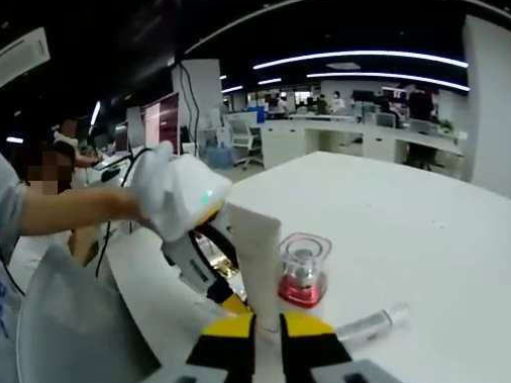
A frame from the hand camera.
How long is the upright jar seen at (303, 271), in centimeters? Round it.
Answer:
About 6 cm.
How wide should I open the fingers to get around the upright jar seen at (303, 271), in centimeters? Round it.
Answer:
About 3 cm.
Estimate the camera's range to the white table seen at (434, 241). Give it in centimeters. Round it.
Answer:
About 38 cm.
